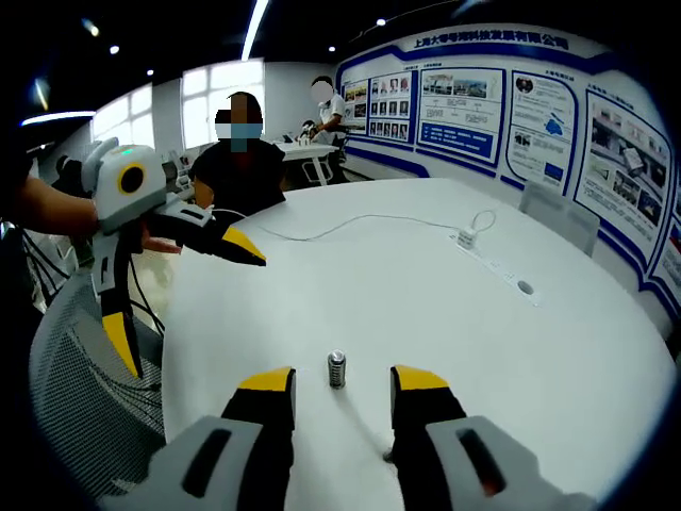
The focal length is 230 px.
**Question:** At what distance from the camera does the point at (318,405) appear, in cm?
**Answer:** about 18.9 cm

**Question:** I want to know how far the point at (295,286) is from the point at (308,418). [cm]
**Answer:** about 20.0 cm

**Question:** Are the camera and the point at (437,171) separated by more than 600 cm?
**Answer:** no

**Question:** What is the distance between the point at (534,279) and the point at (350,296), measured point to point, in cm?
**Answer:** about 40.3 cm

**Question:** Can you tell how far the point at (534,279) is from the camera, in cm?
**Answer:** about 35.3 cm

